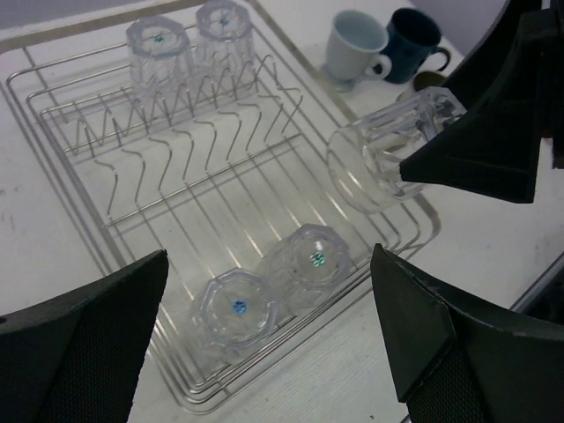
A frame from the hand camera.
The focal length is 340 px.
* **the dark blue mug at column 414, row 34 z-depth:** 579 mm.
* **point column 248, row 241 z distance from camera:** 424 mm.
* **point column 448, row 275 camera distance:** 472 mm.
* **farther of point column 542, row 380 and point column 48, row 217:** Point column 48, row 217.
